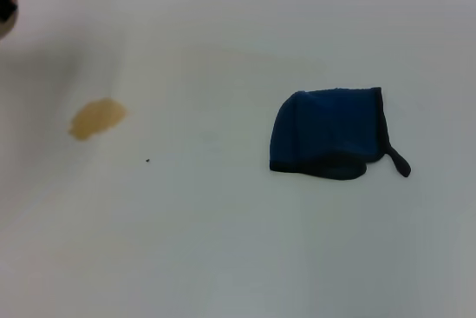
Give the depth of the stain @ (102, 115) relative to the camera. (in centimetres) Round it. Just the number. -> 64
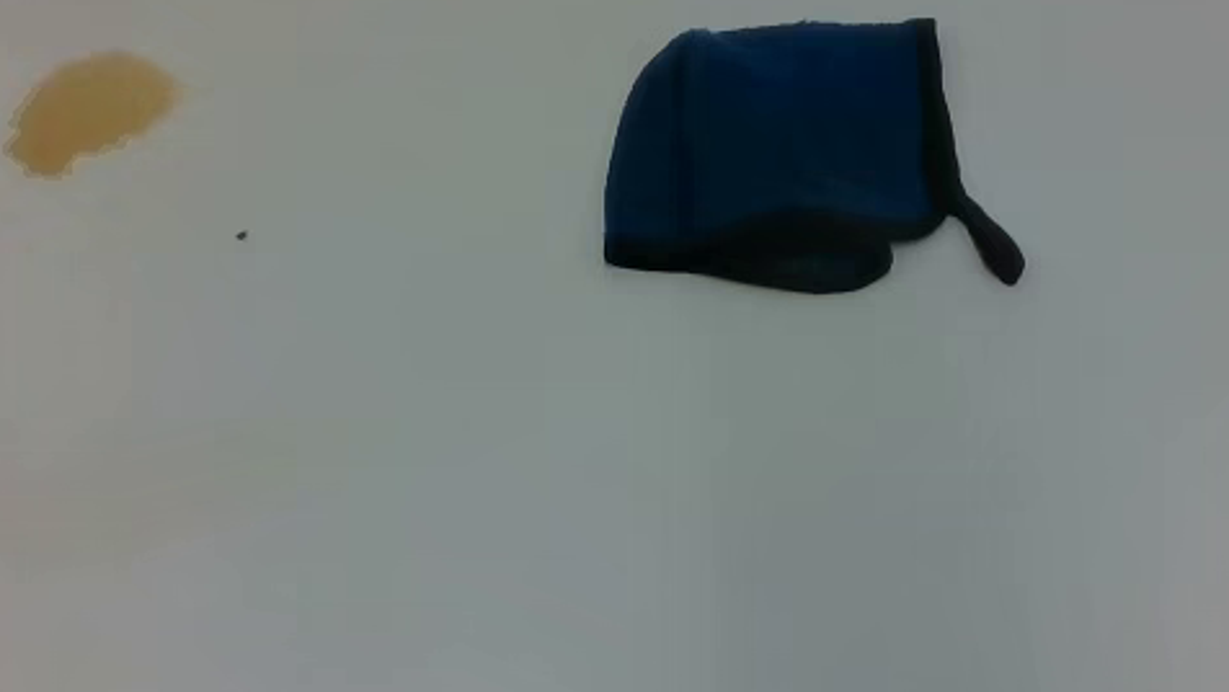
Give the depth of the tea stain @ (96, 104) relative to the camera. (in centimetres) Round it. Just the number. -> 64
